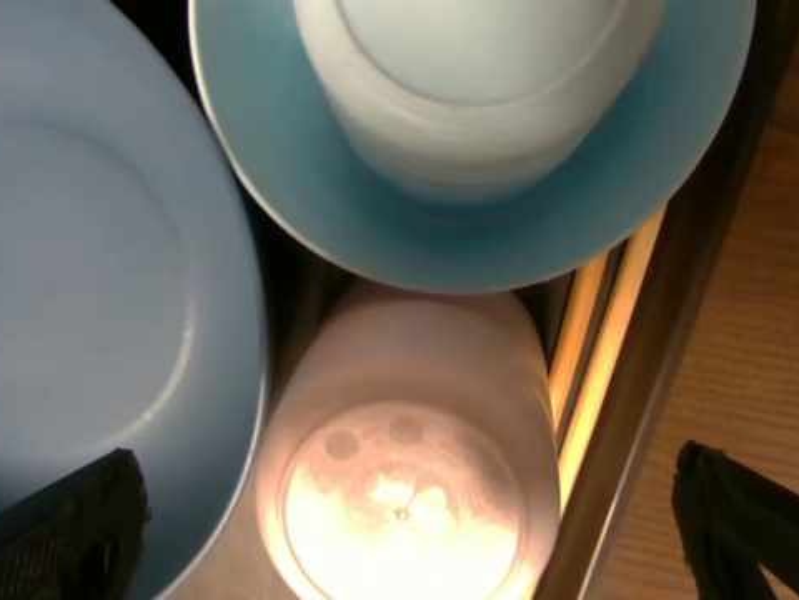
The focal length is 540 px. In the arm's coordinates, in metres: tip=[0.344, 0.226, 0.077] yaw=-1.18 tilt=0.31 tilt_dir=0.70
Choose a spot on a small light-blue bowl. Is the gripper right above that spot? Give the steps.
Small light-blue bowl: pixel (653, 167)
Spot straight below the gripper: (398, 488)
Gap right in the picture ≈ 0.053 m
Gap up in the picture ≈ 0.060 m
Picture right, in the arm's axes = (cos(yaw), sin(yaw)) = (cos(-1.18), sin(-1.18)) = (0.381, -0.925)
Picture up, in the arm's axes = (-sin(yaw), cos(yaw)) = (0.925, 0.381)
Move = gap right * picture right + gap up * picture up = 0.053 * (0.381, -0.925) + 0.060 * (0.925, 0.381) = (0.076, -0.026) m
New position = tip + move = (0.344, 0.226) + (0.076, -0.026) = (0.420, 0.200) m
Distance to move = sqrt(0.076^2 + (-0.026)^2) = 0.080 m
Lined up (within 0.02 m)? 0.080 >= 0.02, so no
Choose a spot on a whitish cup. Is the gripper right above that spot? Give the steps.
Whitish cup: pixel (478, 75)
Spot straight below the gripper: (398, 488)
Gap right in the picture ≈ 0.012 m
Gap up in the picture ≈ 0.070 m
Picture right, in the arm's axes = (cos(yaw), sin(yaw)) = (cos(-1.18), sin(-1.18)) = (0.381, -0.925)
Picture up, in the arm's axes = (-sin(yaw), cos(yaw)) = (0.925, 0.381)
Move = gap right * picture right + gap up * picture up = 0.012 * (0.381, -0.925) + 0.070 * (0.925, 0.381) = (0.069, 0.016) m
New position = tip + move = (0.344, 0.226) + (0.069, 0.016) = (0.413, 0.242) m
Distance to move = sqrt(0.069^2 + 0.016^2) = 0.071 m
Lined up (within 0.02 m)? 0.071 >= 0.02, so no
